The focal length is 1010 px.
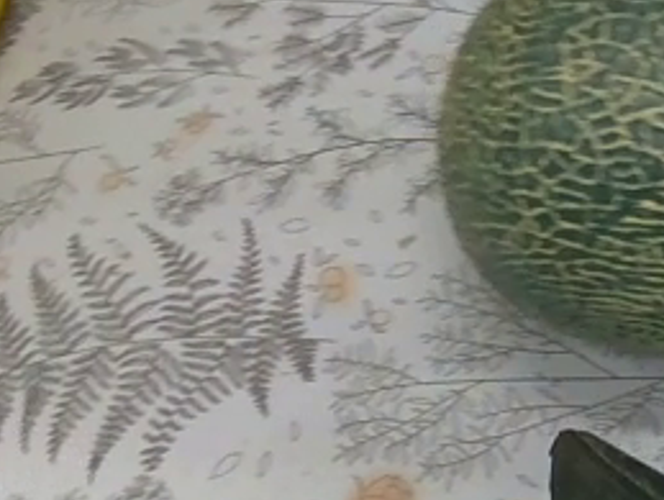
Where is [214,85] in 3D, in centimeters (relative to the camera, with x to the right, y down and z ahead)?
(-4.8, -6.6, 41.3)

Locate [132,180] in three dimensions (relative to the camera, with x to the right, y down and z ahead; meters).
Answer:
(-0.080, -0.027, 0.402)

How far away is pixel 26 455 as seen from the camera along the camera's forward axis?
0.36 m

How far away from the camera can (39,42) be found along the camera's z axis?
1.475 feet

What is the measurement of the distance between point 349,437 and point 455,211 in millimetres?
93

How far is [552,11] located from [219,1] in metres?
0.22

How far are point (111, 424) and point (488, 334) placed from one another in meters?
0.14

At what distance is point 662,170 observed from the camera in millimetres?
227

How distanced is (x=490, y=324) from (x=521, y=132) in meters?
0.11

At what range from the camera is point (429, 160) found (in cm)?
37.3

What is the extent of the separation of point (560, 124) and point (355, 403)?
136 millimetres

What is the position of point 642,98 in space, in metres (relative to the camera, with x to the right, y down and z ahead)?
(0.068, -0.033, 0.228)

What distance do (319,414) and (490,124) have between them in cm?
12.9

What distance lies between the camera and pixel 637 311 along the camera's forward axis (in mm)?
248

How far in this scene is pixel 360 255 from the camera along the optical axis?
0.36m

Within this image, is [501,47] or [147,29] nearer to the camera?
[501,47]

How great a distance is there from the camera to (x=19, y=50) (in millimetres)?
451

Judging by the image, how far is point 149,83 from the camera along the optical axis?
0.42 m

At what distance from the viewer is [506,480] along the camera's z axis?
0.31 meters
